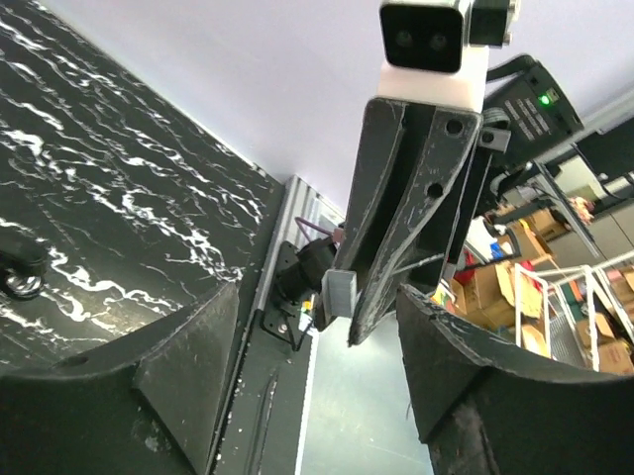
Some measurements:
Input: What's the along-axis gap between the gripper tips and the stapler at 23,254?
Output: about 17.7 cm
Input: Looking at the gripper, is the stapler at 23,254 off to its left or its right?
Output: left
